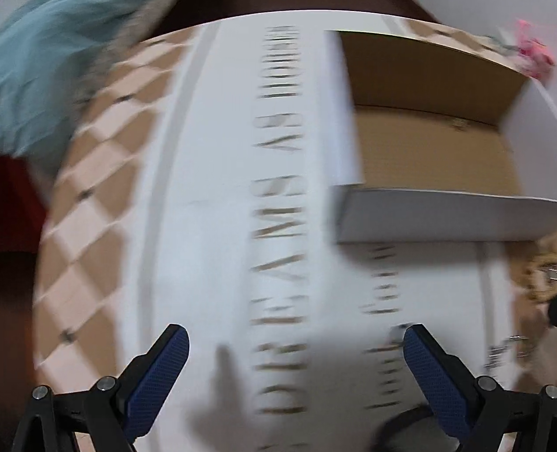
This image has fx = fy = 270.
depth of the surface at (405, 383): 12.4 cm
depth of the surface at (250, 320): 14.7 cm
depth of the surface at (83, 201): 19.3 cm
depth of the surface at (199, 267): 16.1 cm
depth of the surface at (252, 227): 16.7 cm
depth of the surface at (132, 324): 15.1 cm
